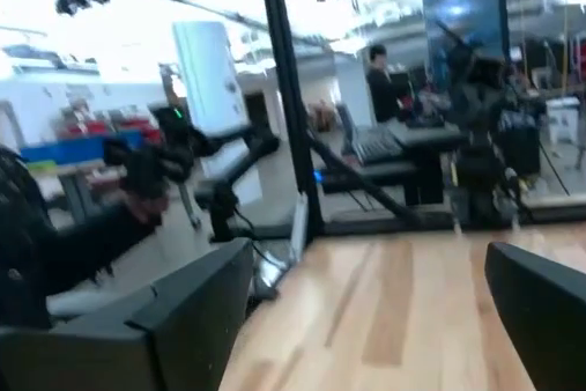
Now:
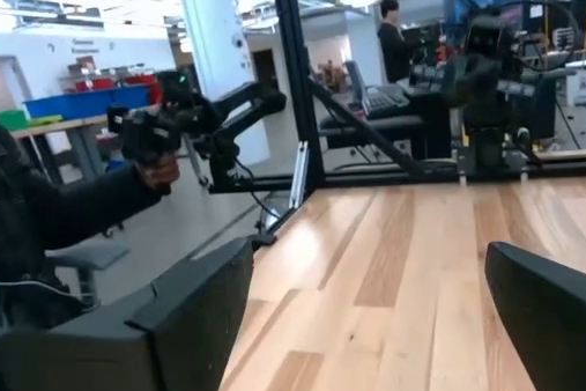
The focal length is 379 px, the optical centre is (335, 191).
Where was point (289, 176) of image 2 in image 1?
[288, 226]
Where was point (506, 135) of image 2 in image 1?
[496, 185]
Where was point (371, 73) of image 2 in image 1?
[361, 116]
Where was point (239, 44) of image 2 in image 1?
[233, 89]
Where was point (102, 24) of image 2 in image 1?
[98, 72]
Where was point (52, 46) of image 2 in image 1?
[48, 92]
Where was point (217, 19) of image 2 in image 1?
[212, 65]
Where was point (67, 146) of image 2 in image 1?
[60, 192]
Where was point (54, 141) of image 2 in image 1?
[46, 189]
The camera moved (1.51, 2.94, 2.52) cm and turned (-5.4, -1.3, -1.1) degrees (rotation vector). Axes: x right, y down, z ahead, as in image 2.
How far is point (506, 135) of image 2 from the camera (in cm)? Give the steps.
Same point in image 1: (496, 185)
Lens distortion: small
Corrected for the turn = (496, 185) rotated by (5.4, 1.3, 1.1) degrees = (508, 152)
Shift in y = 152 - 135 = 17 px
Pixels from centre = 152 - 191 = -39 px
Depth = (focal length * move down - pixels from centre * move ahead) / shift = (379 * 2.94 - (-39) * 2.52) / 17 = (1114.26 - (-98.28)) / 17 = 1212.54 / 17 = 71.3 cm
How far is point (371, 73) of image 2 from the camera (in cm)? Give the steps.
Same point in image 1: (361, 116)
Lens distortion: small
Corrected for the turn = (361, 116) rotated by (5.4, 1.3, 1.1) degrees = (372, 78)
Shift in y = 78 - 73 = 5 px, too small to triangulate
Depth by eye: about 409.1 cm
